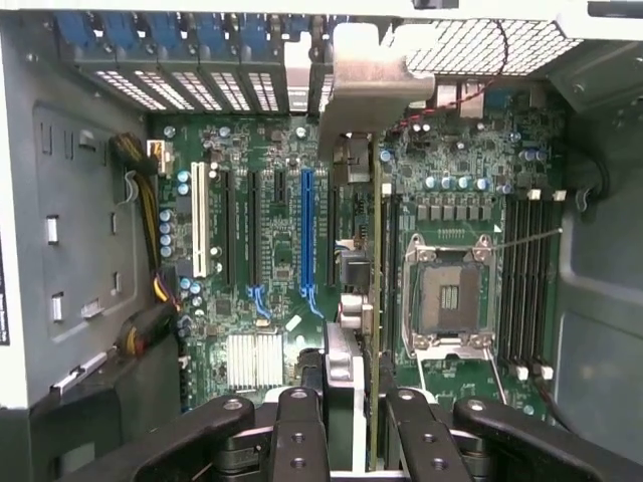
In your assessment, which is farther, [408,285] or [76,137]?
[408,285]

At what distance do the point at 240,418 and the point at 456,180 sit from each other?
27.0cm

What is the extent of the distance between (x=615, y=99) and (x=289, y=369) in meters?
0.288

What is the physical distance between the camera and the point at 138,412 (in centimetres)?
22.7

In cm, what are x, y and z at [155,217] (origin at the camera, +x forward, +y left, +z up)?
(29.9, 12.5, 2.2)

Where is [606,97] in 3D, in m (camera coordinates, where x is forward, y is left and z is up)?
(0.237, -0.174, 0.090)

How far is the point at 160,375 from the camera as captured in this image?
0.865ft

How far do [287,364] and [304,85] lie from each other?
210 mm

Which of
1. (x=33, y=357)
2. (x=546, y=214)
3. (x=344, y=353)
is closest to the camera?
(x=344, y=353)

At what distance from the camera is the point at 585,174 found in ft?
0.973

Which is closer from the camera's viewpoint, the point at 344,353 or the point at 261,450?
the point at 261,450

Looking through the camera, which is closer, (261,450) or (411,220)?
(261,450)

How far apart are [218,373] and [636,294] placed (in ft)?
0.992

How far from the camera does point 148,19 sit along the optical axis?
0.180 m

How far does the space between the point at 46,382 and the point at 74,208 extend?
0.087m

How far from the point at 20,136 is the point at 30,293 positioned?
69mm

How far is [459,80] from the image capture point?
0.911 ft

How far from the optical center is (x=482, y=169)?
315 mm

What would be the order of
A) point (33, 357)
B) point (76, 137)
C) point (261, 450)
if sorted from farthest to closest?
point (76, 137) → point (33, 357) → point (261, 450)

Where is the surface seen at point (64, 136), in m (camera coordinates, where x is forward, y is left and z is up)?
(0.198, 0.129, 0.056)

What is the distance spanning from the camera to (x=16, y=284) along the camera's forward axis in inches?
6.53

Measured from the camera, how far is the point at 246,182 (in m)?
0.308

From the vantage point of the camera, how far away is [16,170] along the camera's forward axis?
0.541ft
